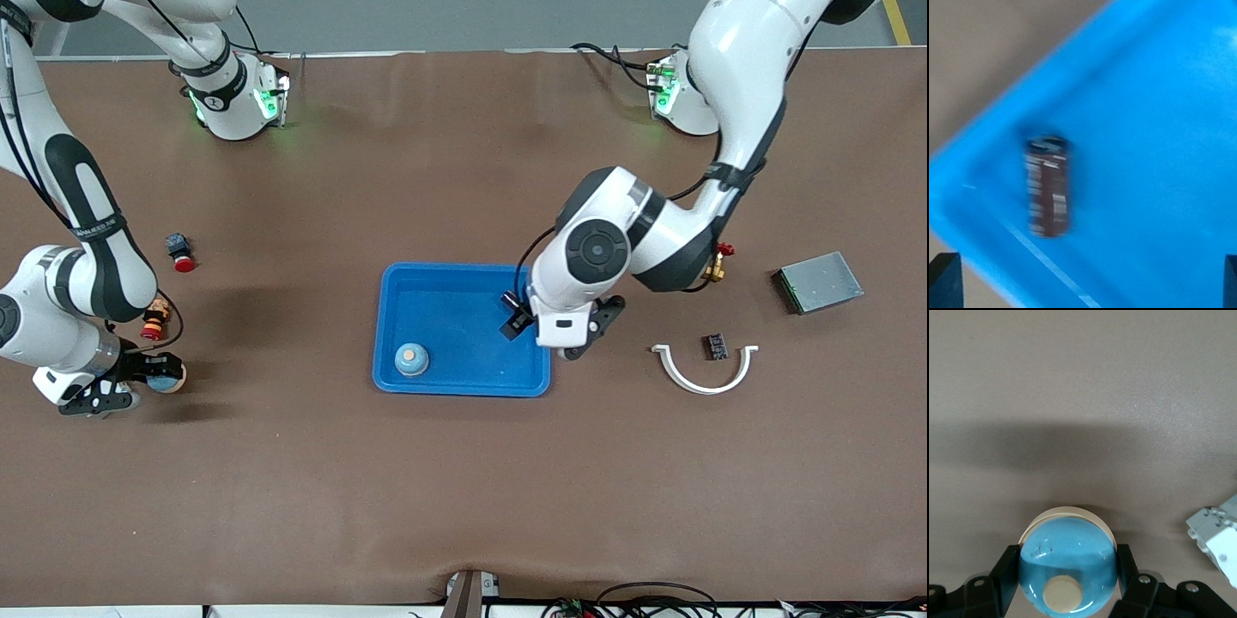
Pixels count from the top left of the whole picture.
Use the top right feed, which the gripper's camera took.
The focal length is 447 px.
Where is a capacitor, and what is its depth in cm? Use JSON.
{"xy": [1050, 185], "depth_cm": 27.8}
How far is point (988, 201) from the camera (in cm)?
31.2
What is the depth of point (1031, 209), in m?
0.286
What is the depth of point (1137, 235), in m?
0.320
